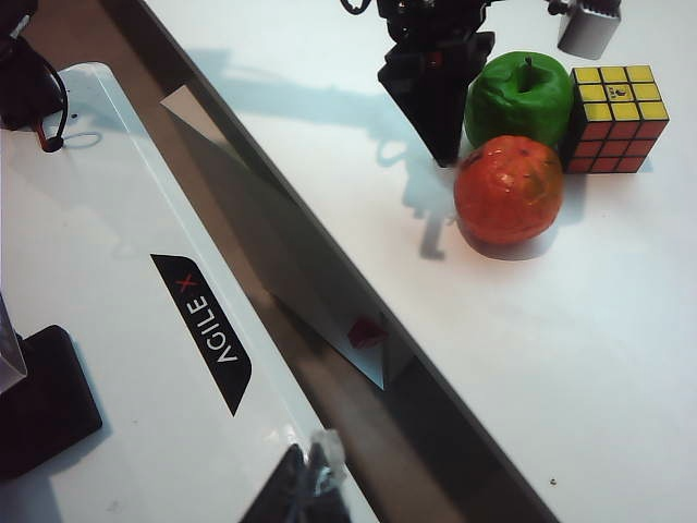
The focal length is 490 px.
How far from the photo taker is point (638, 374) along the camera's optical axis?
320 millimetres

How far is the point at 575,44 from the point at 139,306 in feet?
1.085

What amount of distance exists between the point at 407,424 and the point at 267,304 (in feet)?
1.393

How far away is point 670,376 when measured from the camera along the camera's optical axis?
1.044 feet

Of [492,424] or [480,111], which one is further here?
[480,111]

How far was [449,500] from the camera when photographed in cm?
96.1

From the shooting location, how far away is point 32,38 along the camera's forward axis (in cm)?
170.7

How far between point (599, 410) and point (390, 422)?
76.8 cm

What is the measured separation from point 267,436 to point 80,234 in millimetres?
233

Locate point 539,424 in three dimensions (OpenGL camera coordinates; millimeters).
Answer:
(115, -103, -310)

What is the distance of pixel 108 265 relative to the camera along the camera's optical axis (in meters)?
0.392

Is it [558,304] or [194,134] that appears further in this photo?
[194,134]

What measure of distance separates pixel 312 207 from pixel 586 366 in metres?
0.230

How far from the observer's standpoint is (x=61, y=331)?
34.7 centimetres

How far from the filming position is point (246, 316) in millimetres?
369

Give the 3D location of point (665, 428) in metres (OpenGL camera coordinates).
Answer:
(0.190, -0.103, -0.303)

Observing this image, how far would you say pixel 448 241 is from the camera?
0.378 meters

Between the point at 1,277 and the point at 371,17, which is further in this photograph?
the point at 371,17

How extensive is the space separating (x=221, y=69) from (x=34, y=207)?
0.212 meters

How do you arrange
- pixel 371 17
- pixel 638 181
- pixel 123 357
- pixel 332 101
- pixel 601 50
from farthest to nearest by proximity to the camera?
pixel 371 17 → pixel 332 101 → pixel 638 181 → pixel 123 357 → pixel 601 50

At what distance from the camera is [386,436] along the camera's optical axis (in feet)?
3.358

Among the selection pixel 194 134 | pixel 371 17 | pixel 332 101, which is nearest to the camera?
pixel 332 101

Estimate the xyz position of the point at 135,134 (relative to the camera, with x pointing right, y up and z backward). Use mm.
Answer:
(-206, 118, -468)
